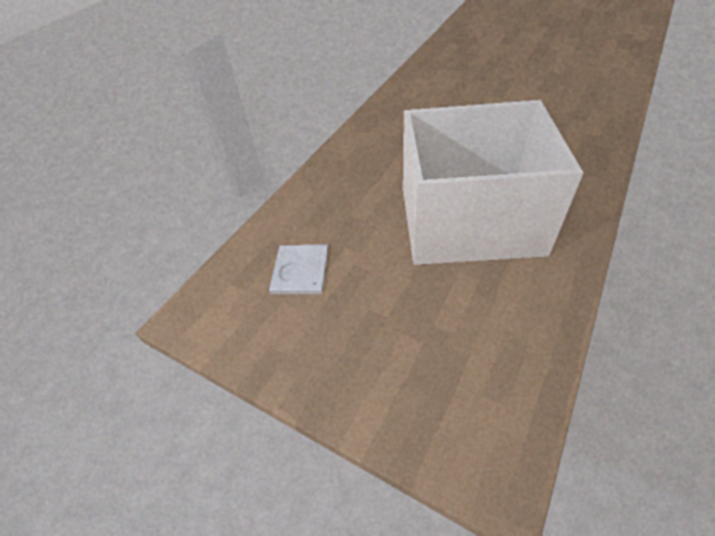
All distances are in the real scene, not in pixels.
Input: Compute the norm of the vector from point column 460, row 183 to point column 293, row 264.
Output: 28.4 cm
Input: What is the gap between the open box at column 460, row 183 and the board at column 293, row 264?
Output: 13.3 cm
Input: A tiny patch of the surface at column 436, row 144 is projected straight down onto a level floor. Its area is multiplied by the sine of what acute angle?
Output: 0 deg
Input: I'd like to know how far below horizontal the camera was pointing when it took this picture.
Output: 50 deg
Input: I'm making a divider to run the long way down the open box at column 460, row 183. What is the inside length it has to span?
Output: 19.0 cm
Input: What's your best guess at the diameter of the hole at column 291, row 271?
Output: 3.9 cm
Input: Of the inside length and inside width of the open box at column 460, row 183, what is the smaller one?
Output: 16.2 cm
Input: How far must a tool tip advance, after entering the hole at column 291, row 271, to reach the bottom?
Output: 0.6 cm
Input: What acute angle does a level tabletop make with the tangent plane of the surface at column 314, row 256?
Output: 0 deg
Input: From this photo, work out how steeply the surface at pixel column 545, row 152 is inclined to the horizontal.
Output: 90 deg
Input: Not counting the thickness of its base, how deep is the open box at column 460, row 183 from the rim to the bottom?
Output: 14.8 cm
